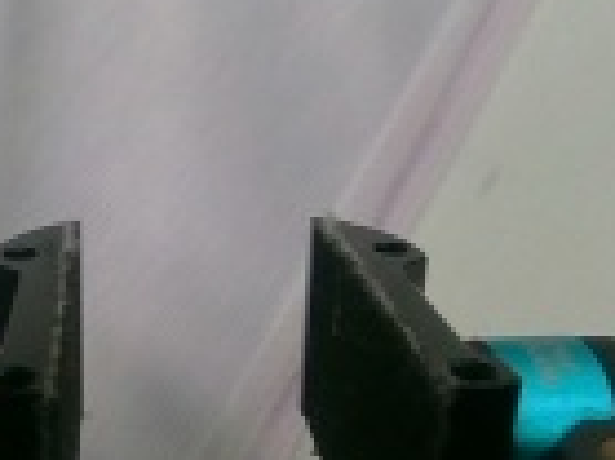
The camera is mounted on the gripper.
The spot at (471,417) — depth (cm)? 7.3 centimeters
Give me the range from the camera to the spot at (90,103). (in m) 0.178 meters
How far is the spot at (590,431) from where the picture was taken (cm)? 7.5 centimeters
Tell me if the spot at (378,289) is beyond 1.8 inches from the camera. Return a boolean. True
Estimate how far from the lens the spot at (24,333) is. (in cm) 7.8 centimeters
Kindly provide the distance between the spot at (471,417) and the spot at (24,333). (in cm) 3.6 centimeters
